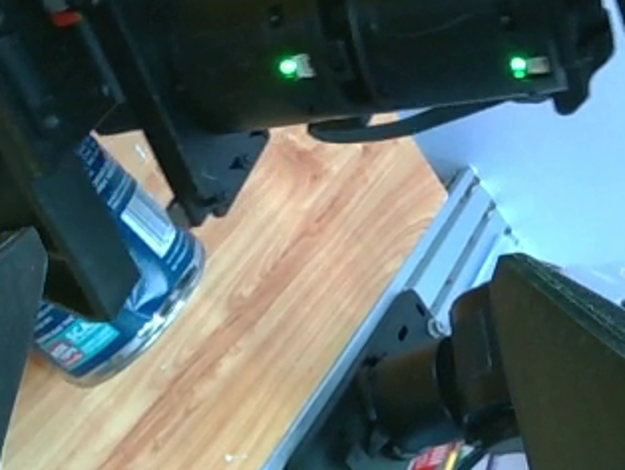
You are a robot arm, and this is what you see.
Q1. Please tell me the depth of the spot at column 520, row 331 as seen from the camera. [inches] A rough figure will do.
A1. Along the camera's viewing axis, the spot at column 520, row 331 is 5 inches out.

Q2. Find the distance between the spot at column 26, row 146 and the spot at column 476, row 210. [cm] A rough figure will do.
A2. The 3D distance between the spot at column 26, row 146 and the spot at column 476, row 210 comes to 59 centimetres.

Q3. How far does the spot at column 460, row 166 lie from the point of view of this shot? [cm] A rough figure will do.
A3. Along the camera's viewing axis, the spot at column 460, row 166 is 77 centimetres out.

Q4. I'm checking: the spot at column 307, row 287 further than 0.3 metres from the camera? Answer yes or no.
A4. Yes.

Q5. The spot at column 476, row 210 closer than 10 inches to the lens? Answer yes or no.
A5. No.

